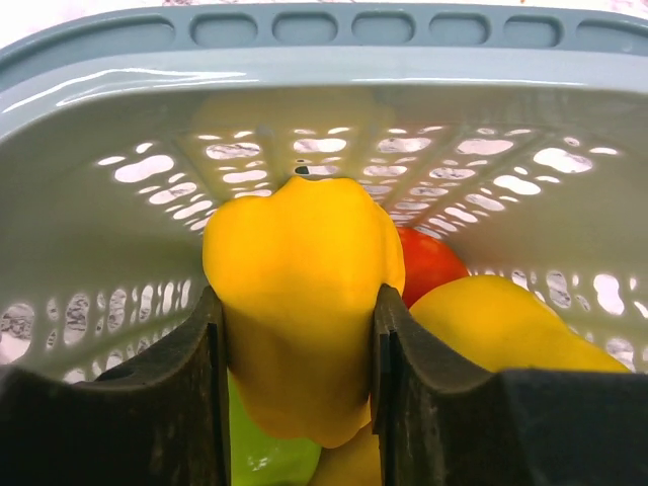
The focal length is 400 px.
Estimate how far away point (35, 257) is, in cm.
10.8
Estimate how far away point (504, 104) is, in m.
0.09
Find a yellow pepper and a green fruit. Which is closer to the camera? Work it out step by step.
Yellow pepper: at (298, 260), depth ≈ 12.1 cm
Green fruit: at (264, 461), depth ≈ 15.9 cm
Depths: 12.1 < 15.9
Answer: yellow pepper
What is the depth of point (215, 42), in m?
0.08
